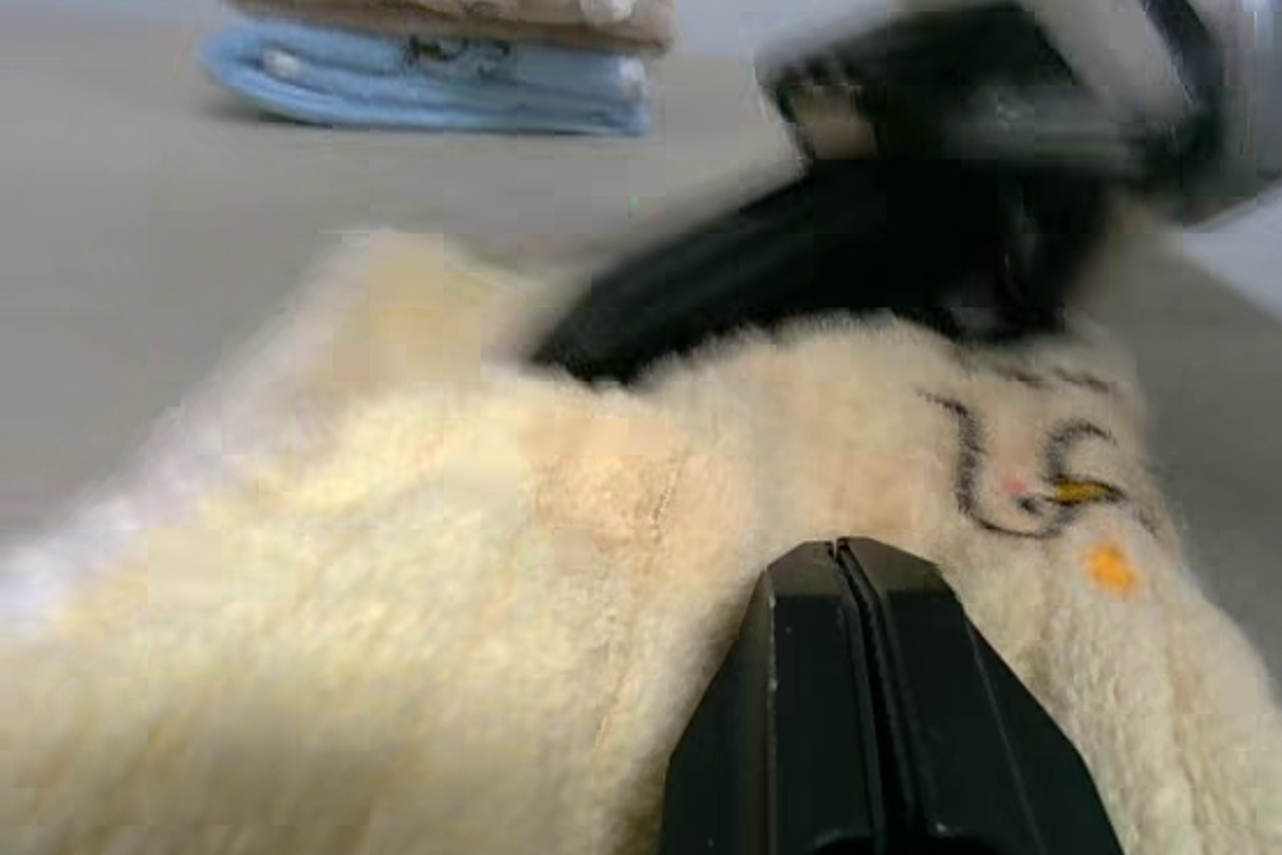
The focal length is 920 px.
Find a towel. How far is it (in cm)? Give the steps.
Pixel: (310, 75)
Edge pixels: (203, 64), (645, 102)
Apparent size = √((645 - 203)² + (102 - 64)²) = 444 px
Actual size ≈ 15.8 cm
Distance from the camera = focal length · actual size / apparent size = 920 · 15.8 / 444 = 32.7 cm
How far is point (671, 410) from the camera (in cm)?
11.8
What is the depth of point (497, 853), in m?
0.07
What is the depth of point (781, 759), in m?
0.06
